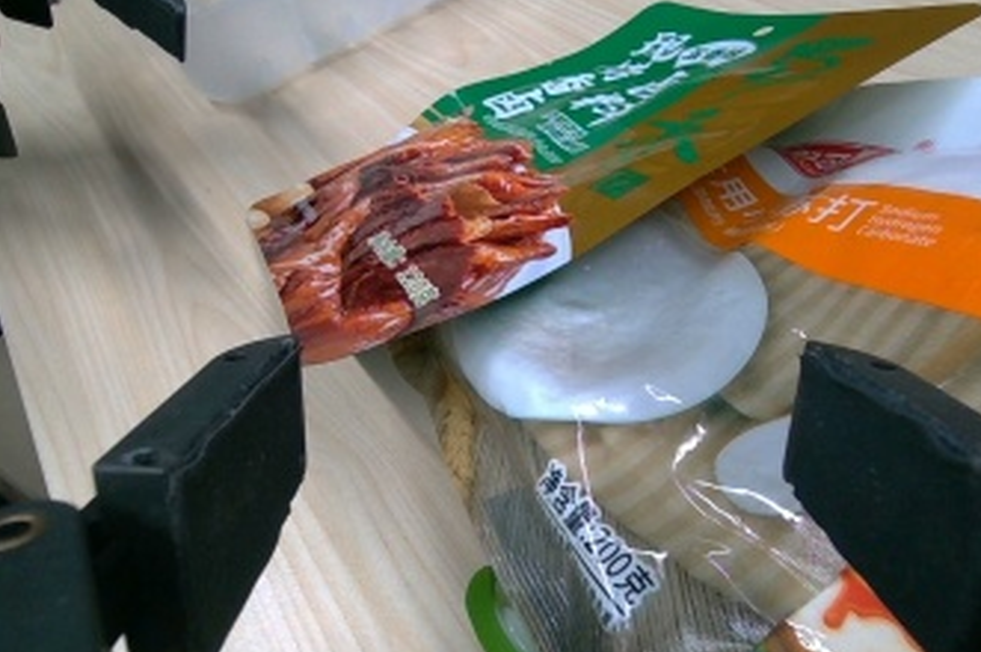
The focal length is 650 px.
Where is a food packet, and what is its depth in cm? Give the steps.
Location: (555, 149)
Opposite edges: (280, 293), (837, 14)
Span in pixels = √((837 − 280)² + (293 − 14)²) = 623 px
True span ≈ 22.5 cm
Distance from the camera = focal length × true span ÷ span in pixels = 650 × 22.5 ÷ 623 = 23.5 cm
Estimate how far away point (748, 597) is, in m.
0.11
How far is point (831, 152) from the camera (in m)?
0.22
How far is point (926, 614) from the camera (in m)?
0.07
